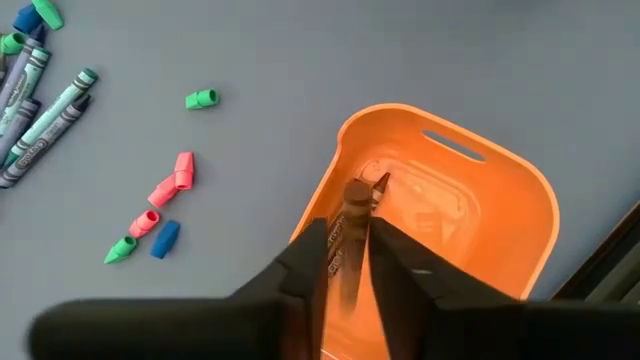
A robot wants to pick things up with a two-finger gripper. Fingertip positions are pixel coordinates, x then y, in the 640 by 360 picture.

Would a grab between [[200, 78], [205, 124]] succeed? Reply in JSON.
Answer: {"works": true}

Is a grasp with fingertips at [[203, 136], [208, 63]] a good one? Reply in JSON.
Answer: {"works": true}

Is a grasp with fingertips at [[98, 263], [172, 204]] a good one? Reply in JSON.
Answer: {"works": false, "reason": "blocked"}

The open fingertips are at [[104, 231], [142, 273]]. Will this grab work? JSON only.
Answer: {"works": true}

